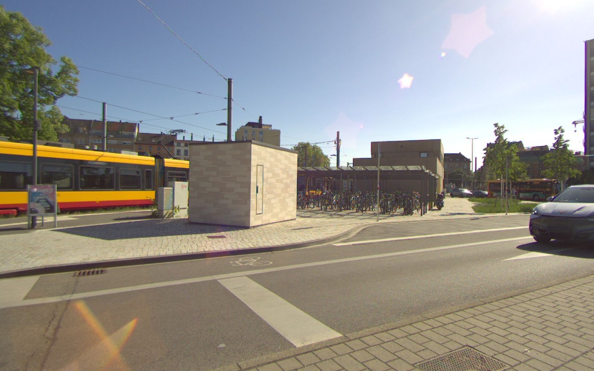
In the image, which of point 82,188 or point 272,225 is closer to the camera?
point 272,225

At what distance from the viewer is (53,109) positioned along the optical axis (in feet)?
146

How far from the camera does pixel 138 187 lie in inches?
827

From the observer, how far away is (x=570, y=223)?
8657mm

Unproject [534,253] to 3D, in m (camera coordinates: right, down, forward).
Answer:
(5.21, 1.43, 7.45)

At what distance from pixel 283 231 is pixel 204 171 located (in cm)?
400

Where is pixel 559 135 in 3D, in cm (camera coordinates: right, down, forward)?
(2019, -369, 2594)

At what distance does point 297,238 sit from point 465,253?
155 inches

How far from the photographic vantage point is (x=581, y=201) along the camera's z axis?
8.96 meters

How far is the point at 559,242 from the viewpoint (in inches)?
357

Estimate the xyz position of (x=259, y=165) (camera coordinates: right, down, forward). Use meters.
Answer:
(-1.33, -0.67, 12.01)

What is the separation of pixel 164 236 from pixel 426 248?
263 inches

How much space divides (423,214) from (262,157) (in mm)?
9318

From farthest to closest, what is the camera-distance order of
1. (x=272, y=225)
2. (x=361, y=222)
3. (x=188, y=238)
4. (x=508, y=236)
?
(x=361, y=222) → (x=272, y=225) → (x=508, y=236) → (x=188, y=238)

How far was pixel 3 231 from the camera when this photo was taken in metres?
9.08

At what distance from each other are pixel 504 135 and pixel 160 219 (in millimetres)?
23188

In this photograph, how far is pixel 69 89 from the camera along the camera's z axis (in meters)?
44.7

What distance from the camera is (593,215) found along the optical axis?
27.0ft

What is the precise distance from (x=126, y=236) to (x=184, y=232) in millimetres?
1518

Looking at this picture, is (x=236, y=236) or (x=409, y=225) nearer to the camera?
(x=236, y=236)

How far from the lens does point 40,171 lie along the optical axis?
18.2 m

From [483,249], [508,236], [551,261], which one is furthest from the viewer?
[508,236]

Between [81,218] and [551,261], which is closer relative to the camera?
[551,261]
